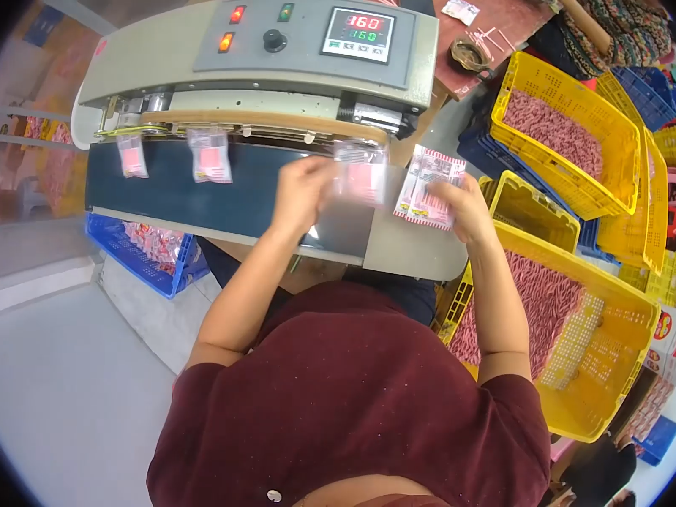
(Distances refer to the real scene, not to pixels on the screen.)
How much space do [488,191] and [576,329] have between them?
58.0 cm

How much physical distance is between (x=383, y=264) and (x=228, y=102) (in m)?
0.31

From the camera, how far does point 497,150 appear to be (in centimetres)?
73.1

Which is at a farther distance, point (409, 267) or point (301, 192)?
point (409, 267)

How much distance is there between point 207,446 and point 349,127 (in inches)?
13.10

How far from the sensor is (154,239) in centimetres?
86.1

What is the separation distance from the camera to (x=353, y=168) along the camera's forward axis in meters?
0.32

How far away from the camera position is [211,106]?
0.25 meters

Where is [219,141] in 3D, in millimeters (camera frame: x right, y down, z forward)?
(-168, -155, 313)

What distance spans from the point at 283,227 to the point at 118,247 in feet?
3.29

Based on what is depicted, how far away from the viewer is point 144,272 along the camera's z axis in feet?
2.58

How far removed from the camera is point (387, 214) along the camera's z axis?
362mm

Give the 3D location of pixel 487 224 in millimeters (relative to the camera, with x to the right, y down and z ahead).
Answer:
(184, -35, 280)

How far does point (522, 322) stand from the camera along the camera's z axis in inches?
11.58

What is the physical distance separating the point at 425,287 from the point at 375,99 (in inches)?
15.34

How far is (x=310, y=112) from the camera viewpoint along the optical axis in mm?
254

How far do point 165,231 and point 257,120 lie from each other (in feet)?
2.94

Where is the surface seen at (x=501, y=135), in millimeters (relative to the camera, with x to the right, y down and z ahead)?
(508, -369, 631)

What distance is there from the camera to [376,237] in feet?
1.22
